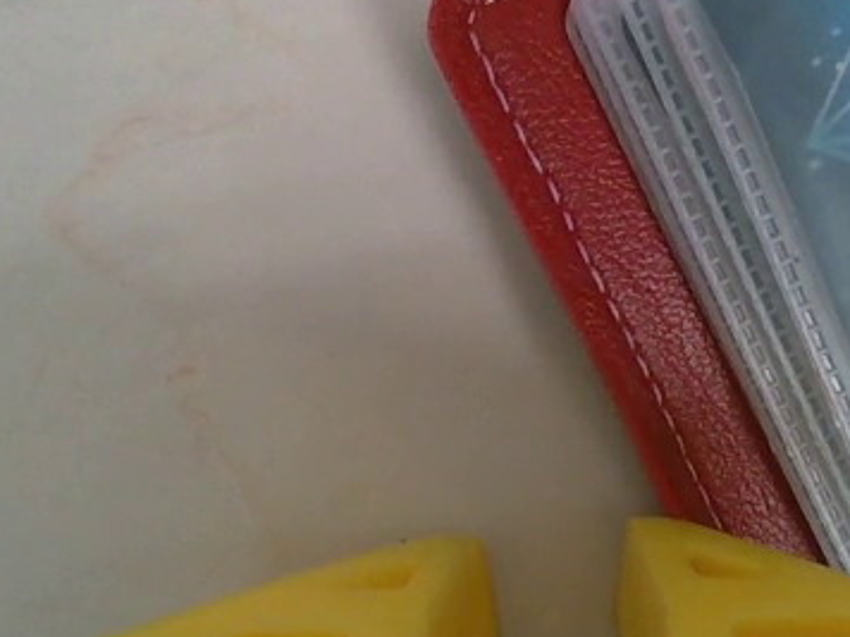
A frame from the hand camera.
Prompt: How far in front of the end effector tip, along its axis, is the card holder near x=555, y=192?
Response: Approx. 0.6 centimeters

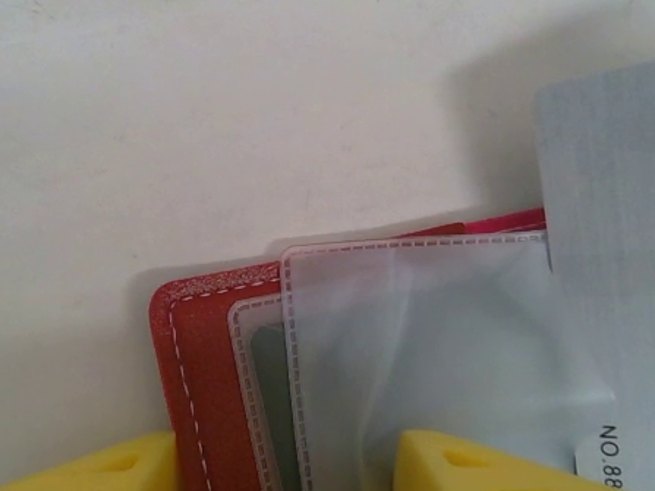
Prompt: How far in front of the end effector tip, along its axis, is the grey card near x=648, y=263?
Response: Approx. 1.0 centimeters

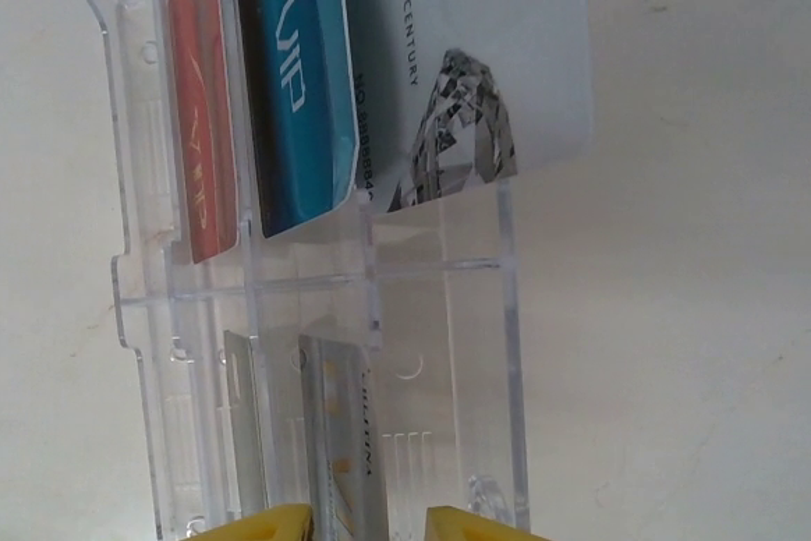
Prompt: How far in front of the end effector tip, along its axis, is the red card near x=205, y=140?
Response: Approx. 7.1 centimeters

